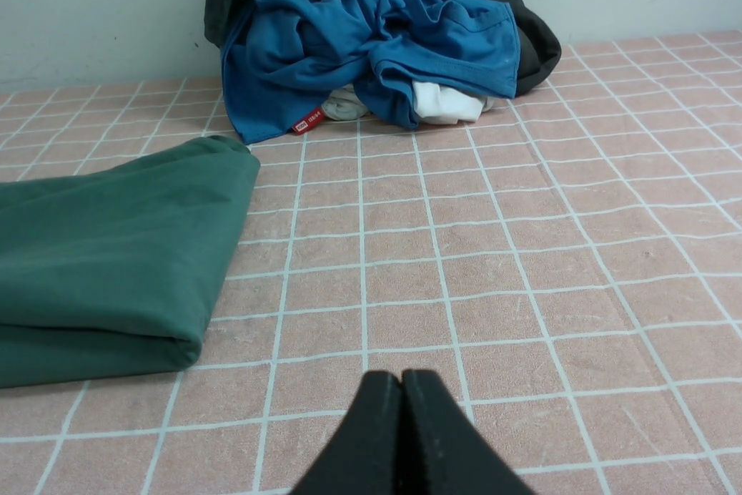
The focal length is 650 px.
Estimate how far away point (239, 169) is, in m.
0.489
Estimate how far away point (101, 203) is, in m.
0.458
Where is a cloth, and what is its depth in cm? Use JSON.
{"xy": [386, 34], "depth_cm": 56.4}
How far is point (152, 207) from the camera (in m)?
0.446
